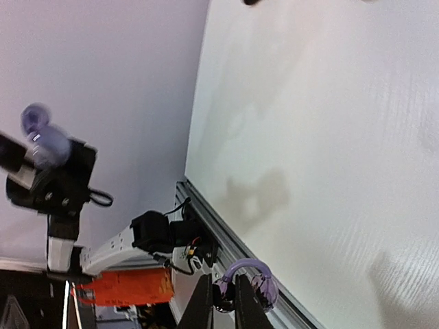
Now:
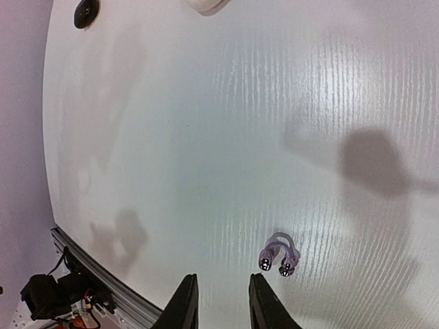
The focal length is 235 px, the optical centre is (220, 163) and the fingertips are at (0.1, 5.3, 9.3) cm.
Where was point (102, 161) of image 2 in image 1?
[262, 107]
